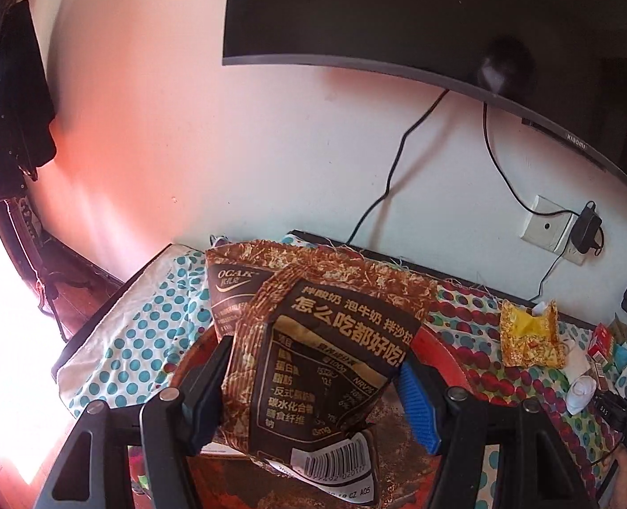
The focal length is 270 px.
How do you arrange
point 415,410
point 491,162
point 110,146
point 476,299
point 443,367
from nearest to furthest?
point 415,410 < point 443,367 < point 491,162 < point 476,299 < point 110,146

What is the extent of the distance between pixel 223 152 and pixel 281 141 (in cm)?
13.3

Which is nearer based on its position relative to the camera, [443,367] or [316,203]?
[443,367]

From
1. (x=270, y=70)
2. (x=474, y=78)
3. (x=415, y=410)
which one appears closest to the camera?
(x=415, y=410)

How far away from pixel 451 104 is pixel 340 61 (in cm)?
18.3

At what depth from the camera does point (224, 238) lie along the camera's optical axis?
0.556 m

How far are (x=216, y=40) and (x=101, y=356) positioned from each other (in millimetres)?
642

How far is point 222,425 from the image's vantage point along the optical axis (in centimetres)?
7.6

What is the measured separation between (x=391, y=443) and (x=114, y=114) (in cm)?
90.4

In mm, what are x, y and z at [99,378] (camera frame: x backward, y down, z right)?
(-351, 226, -400)

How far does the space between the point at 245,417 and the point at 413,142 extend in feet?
1.367

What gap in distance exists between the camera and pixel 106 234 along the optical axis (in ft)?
2.790

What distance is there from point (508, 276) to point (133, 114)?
0.920m

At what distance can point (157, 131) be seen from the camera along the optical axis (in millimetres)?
517

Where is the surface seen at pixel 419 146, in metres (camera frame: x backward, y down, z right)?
(-0.377, -0.168, 0.163)

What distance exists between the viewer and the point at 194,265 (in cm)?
61.5

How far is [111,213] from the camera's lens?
76.1 centimetres

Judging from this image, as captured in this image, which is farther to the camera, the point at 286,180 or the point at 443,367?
the point at 286,180

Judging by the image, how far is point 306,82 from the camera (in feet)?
1.235

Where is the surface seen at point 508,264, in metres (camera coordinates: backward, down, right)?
(-0.416, 0.014, 0.363)

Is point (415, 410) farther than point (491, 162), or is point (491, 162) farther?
point (491, 162)

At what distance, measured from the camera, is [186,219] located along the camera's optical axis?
0.636 metres

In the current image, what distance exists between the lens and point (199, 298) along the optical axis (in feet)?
1.473
